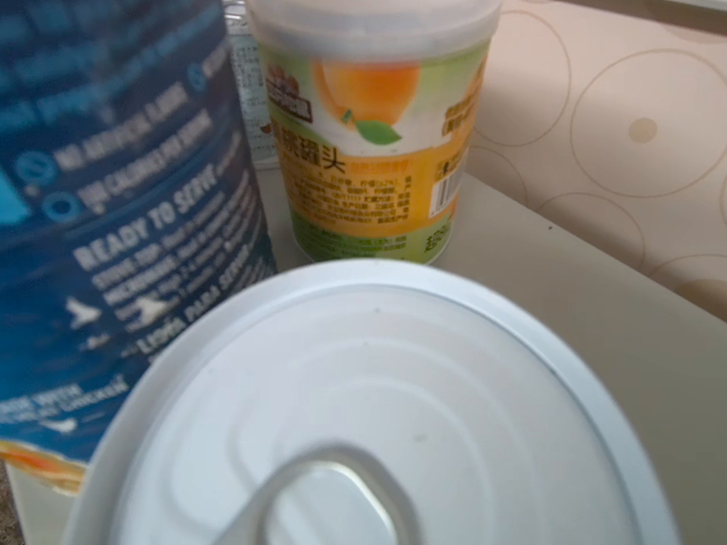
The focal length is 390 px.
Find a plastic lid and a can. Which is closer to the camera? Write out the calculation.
Plastic lid: at (367, 4), depth ≈ 9.7 cm
Can: at (37, 205), depth ≈ 4.6 cm
Compare the depths: 4.6 < 9.7
Closer: can
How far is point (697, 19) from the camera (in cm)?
23.8
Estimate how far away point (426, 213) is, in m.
0.14
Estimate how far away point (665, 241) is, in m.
0.32
